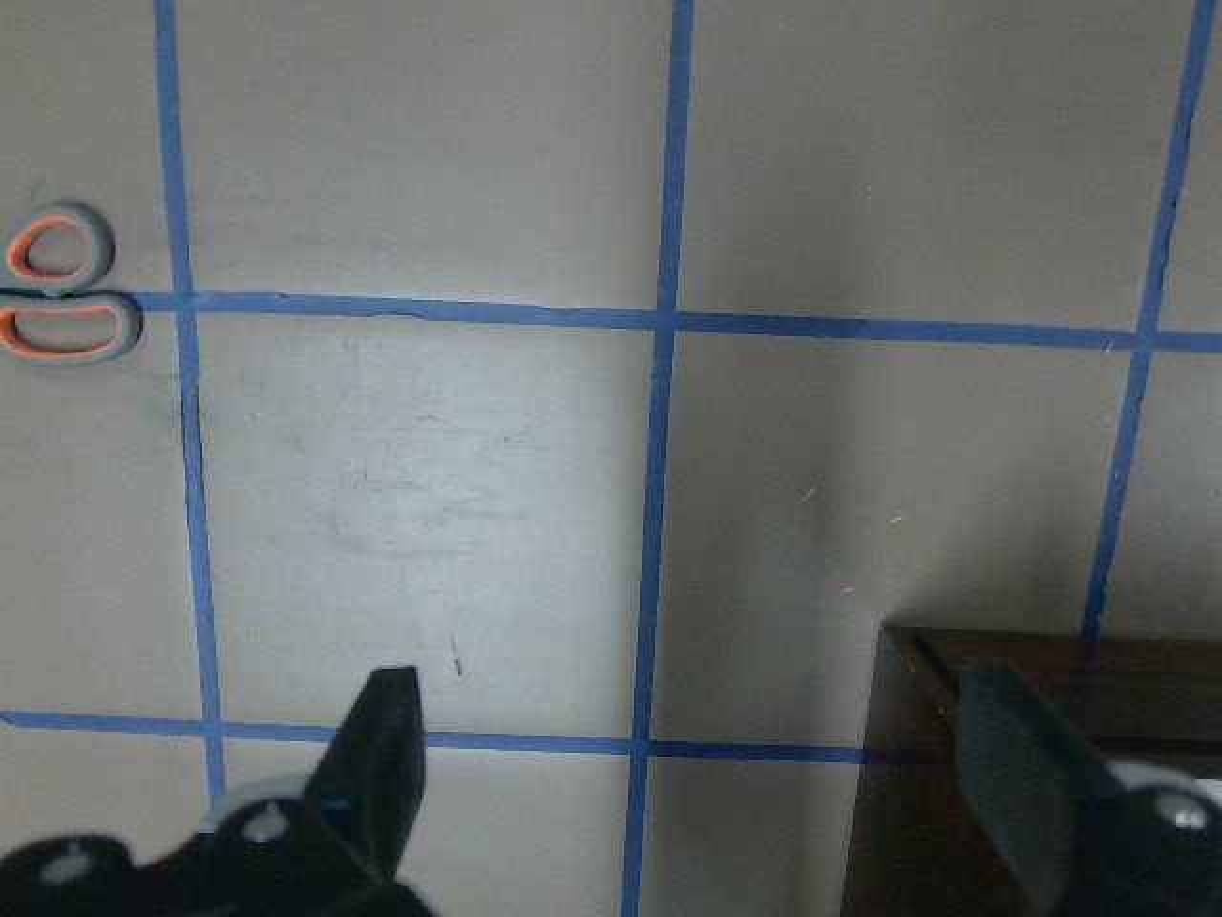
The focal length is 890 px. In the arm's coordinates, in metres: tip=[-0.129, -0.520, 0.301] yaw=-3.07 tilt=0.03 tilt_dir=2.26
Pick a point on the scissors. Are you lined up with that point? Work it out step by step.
Scissors: pixel (58, 289)
Where the gripper would land: (654, 400)
Gap right in the picture ≈ -0.288 m
Gap up in the picture ≈ 0.062 m
Picture right, in the arm's axes = (cos(yaw), sin(yaw)) = (cos(-3.07), sin(-3.07)) = (-0.997, -0.072)
Picture up, in the arm's axes = (-sin(yaw), cos(yaw)) = (0.072, -0.997)
Move = gap right × picture right + gap up × picture up = -0.288 × (-0.997, -0.072) + 0.062 × (0.072, -0.997) = (0.292, -0.041) m
Goal = tip + move = (-0.129, -0.520) + (0.292, -0.041) = (0.163, -0.561) m
Distance to move = √(0.292² + (-0.041)²) = 0.295 m
Lined up (within 0.02 m)? 0.295 ≥ 0.02, so no
